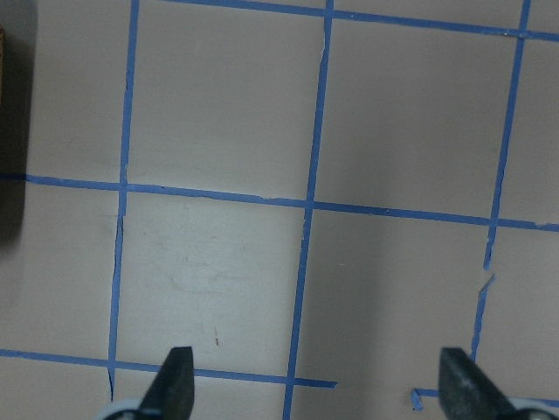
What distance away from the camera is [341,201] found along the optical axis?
0.522m

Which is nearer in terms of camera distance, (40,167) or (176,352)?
(176,352)

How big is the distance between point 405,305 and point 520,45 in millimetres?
360

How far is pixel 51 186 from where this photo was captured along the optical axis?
0.517 metres

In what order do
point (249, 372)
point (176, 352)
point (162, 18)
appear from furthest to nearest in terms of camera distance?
1. point (249, 372)
2. point (162, 18)
3. point (176, 352)

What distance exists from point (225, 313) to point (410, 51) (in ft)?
1.345

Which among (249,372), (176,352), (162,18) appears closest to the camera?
(176,352)

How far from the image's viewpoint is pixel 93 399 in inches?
21.39

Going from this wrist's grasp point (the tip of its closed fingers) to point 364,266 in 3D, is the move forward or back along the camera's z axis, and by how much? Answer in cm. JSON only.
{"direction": "forward", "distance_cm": 37.0}

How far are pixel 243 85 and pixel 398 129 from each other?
8.03 inches

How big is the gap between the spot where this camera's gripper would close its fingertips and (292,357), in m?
0.404

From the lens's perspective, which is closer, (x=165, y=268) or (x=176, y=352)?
(x=176, y=352)

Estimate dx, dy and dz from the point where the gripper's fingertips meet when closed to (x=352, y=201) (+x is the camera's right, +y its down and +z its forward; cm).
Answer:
(7.9, -7.0, 36.2)

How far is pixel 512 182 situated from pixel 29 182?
620mm

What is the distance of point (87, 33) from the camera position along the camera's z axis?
1.641ft

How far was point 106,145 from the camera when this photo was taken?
0.513 m

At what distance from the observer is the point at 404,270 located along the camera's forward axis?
531 millimetres

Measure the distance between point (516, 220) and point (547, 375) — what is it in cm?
21.9

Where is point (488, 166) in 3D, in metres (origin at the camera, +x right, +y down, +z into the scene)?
(0.266, -0.058, 0.520)

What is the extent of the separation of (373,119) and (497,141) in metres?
0.162

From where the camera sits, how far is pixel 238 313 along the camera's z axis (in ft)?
1.753

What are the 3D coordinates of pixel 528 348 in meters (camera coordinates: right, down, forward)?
(0.332, 0.184, 0.543)

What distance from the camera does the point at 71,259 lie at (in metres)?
0.526

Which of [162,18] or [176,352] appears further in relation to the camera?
[162,18]

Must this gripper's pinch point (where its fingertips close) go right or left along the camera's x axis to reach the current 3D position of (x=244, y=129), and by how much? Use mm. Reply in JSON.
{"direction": "left", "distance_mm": 59}

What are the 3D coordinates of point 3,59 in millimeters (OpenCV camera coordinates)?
(-346, -188, 499)

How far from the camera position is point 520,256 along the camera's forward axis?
1.743 ft
